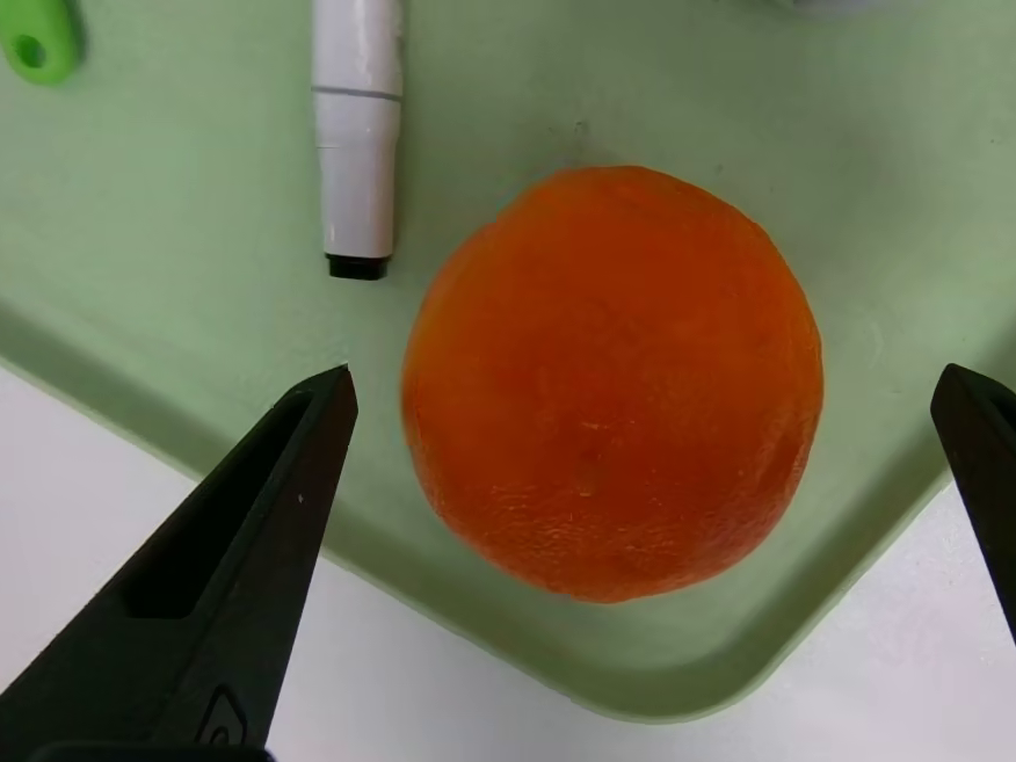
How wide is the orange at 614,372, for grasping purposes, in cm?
6.3cm
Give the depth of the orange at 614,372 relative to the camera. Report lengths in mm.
101mm
